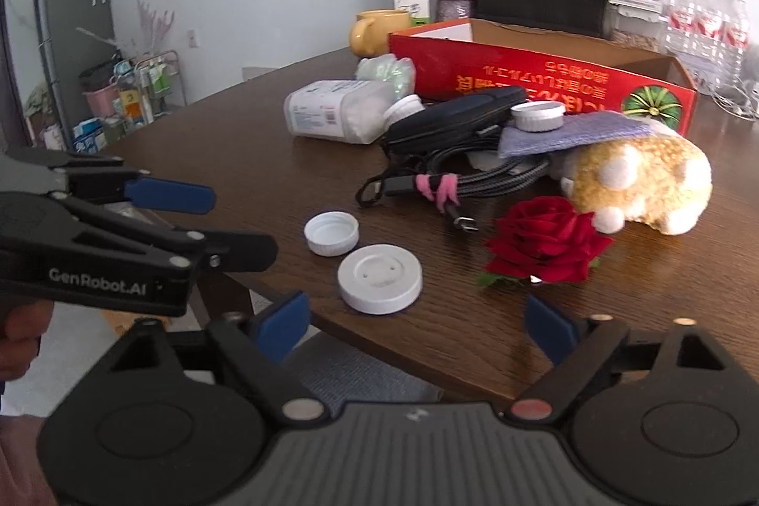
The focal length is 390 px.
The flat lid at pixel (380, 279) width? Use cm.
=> 4.0 cm
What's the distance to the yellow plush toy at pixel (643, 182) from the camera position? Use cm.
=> 19.6 cm
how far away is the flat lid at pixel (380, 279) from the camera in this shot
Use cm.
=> 17.9 cm
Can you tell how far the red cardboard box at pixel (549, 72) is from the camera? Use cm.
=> 33.2 cm
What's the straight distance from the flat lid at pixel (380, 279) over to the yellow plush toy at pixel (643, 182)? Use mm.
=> 155 mm
